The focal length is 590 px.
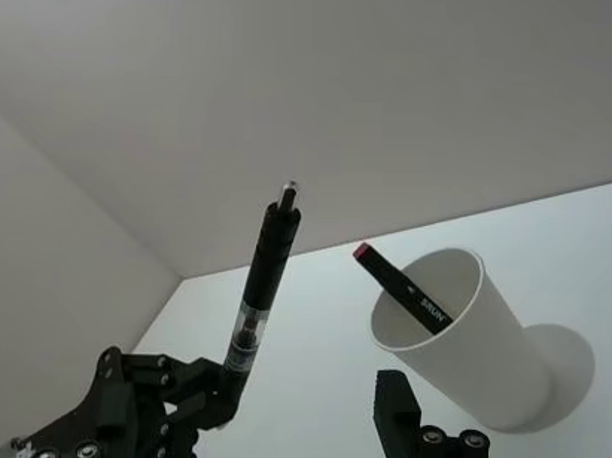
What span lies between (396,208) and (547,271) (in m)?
0.215

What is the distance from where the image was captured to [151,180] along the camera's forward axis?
0.898m

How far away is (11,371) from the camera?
897 mm

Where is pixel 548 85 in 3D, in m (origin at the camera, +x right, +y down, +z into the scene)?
(0.196, -0.117, 0.498)

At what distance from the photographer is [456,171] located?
616mm

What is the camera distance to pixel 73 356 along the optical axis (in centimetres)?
96.4

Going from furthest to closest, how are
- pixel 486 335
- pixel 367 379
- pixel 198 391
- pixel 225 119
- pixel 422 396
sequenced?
pixel 225 119, pixel 367 379, pixel 422 396, pixel 486 335, pixel 198 391

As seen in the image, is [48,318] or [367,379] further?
[48,318]

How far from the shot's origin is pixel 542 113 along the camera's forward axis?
1.706ft

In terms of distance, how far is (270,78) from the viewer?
2.066 ft

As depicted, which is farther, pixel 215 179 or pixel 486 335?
pixel 215 179

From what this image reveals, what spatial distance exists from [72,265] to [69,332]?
11.5cm

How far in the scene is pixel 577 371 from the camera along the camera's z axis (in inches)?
16.99

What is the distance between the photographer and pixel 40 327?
0.936 m

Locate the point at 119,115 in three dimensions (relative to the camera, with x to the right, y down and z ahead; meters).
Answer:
(-0.260, -0.160, 0.795)

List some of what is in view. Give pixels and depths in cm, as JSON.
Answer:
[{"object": "pen holder", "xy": [466, 338], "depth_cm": 36.9}]

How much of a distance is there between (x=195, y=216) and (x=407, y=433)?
780mm

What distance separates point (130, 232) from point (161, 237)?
7.7 cm
